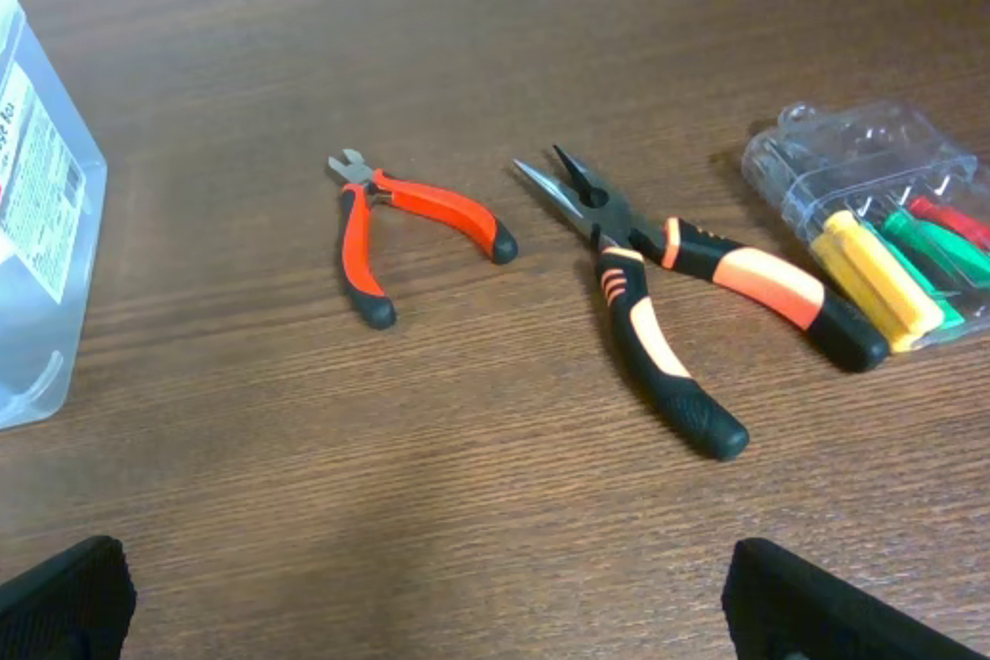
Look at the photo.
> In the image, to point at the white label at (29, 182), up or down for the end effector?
up
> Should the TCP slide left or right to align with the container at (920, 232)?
right
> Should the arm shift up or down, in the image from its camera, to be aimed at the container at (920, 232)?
up
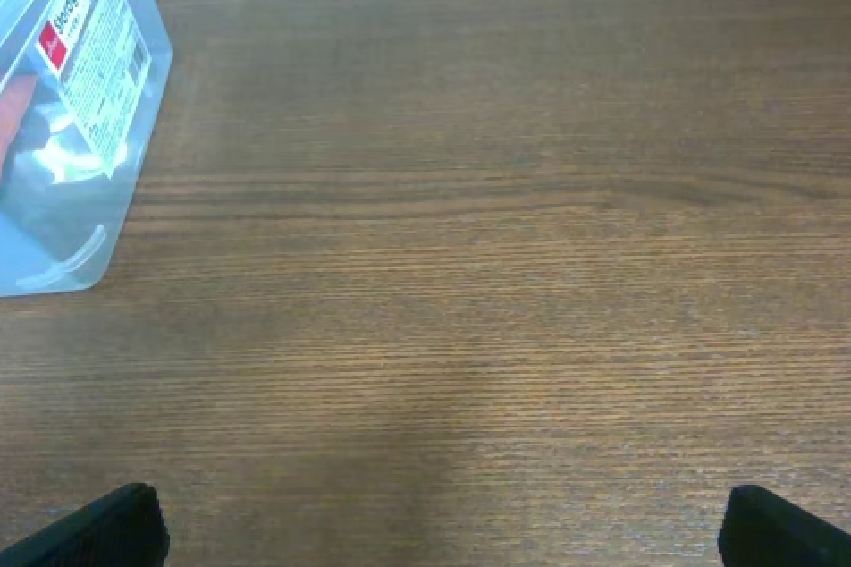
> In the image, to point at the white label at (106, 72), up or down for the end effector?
up
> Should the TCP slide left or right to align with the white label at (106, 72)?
left
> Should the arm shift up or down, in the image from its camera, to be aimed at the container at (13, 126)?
up
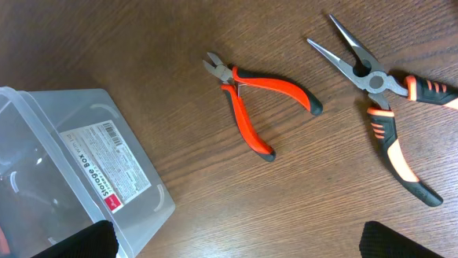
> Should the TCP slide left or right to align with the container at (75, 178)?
left
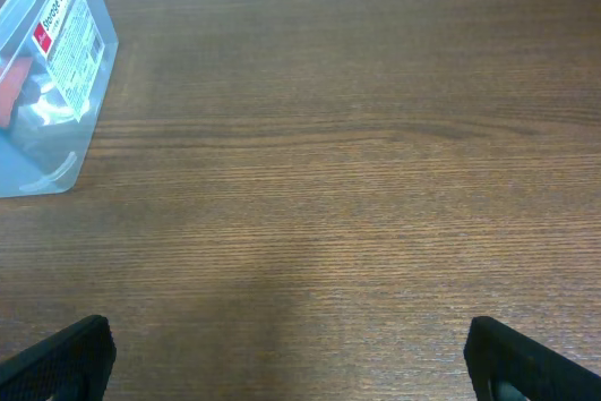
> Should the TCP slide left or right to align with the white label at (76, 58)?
left
